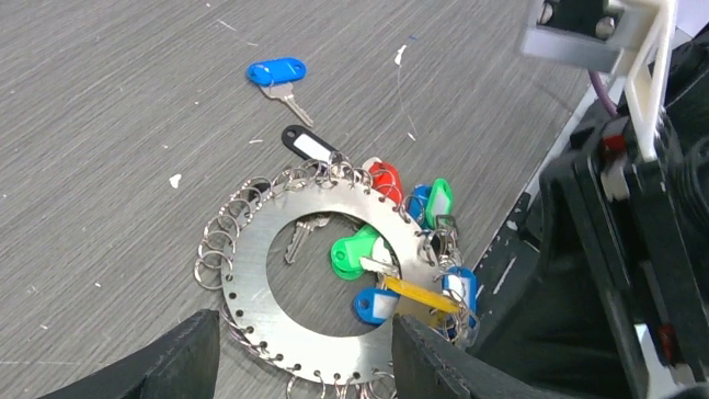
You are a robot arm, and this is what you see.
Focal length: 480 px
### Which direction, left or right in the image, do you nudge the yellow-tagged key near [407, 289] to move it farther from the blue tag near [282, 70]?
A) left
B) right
B

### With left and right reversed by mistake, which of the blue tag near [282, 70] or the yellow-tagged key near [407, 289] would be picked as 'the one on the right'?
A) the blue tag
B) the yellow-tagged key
A

